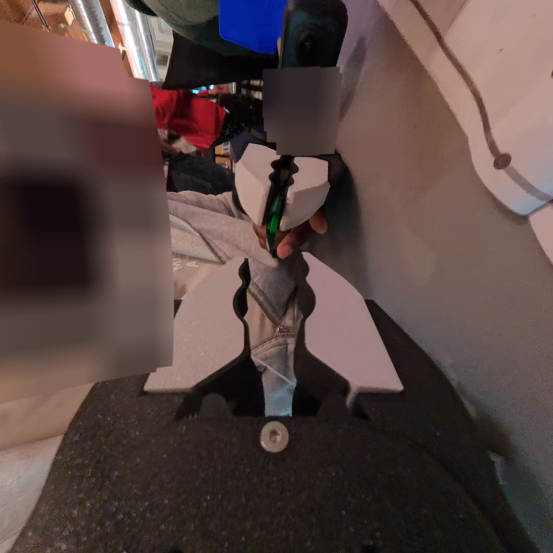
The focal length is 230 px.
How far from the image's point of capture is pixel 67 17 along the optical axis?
3.275 m

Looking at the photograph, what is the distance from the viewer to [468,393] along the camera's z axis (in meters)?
0.098

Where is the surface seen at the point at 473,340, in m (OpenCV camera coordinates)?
(0.082, 0.027, 0.096)

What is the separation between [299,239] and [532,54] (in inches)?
5.84

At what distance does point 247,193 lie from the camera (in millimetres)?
137

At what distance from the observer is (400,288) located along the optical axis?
0.136 m

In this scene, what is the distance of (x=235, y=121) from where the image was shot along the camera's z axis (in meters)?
0.920

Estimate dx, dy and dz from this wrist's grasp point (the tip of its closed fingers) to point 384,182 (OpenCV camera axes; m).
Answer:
(0.071, -0.050, 0.006)

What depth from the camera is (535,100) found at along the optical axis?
68mm

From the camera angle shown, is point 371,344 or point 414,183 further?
point 414,183

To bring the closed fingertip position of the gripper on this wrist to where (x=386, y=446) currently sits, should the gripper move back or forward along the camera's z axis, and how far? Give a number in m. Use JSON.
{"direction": "back", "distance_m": 0.095}

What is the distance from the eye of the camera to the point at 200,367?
2.64 inches

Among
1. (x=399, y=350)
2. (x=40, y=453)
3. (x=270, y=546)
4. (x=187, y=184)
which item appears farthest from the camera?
(x=187, y=184)

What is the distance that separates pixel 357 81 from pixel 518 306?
191mm

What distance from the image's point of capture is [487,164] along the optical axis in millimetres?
80

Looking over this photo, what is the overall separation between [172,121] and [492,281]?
1.508 m

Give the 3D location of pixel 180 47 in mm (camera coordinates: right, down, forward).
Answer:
(-330, -784, 794)

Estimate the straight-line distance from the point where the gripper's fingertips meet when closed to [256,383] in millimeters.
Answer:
154

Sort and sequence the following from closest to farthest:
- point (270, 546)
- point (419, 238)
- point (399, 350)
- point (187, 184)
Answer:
point (270, 546) < point (399, 350) < point (419, 238) < point (187, 184)

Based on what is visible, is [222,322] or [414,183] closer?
[222,322]

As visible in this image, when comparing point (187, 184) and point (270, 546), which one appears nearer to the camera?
point (270, 546)

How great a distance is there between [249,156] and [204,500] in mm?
172

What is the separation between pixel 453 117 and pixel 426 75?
34 millimetres

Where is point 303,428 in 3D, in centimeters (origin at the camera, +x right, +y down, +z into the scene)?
(0.6, 3.3, 5.1)

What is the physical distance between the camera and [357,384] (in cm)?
6.3

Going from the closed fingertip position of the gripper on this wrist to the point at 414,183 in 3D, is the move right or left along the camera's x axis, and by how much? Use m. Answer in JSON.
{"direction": "right", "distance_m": 0.076}

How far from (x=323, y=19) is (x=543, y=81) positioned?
0.152 metres
